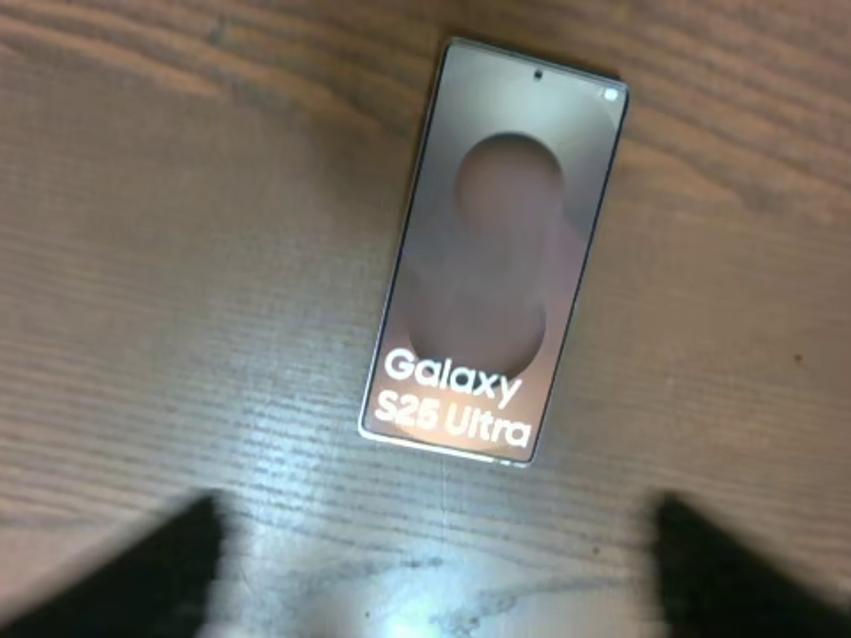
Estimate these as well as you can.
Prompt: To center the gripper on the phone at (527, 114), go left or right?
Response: Right.

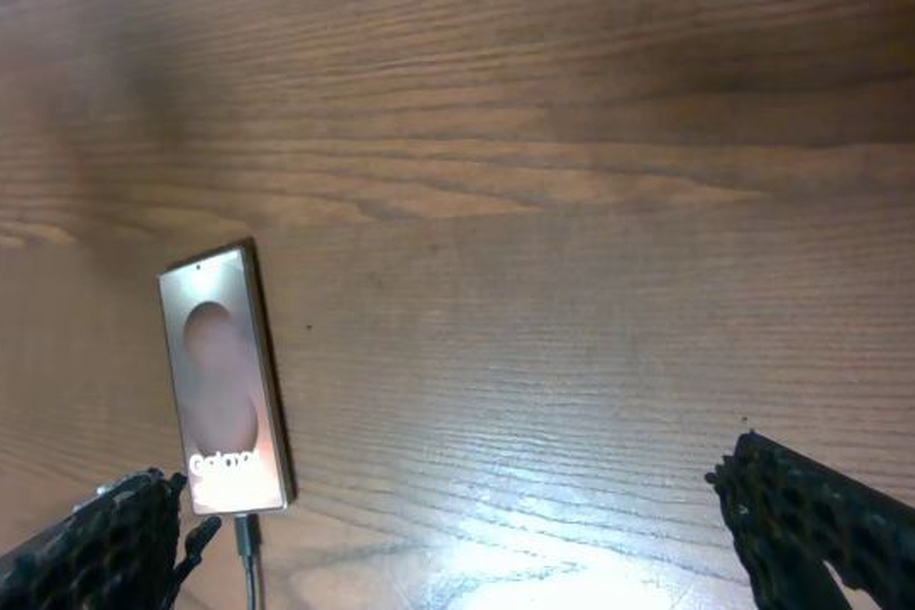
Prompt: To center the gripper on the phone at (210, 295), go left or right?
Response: Left.

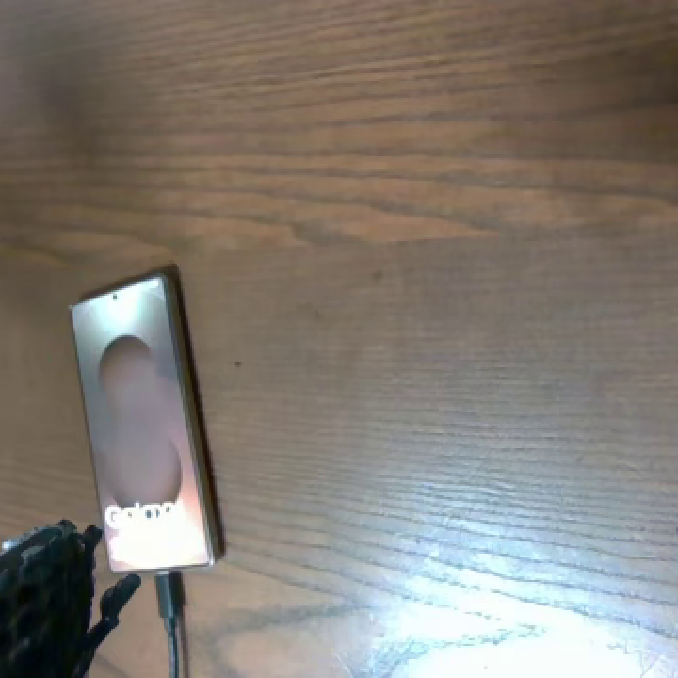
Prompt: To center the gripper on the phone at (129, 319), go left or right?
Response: Left.

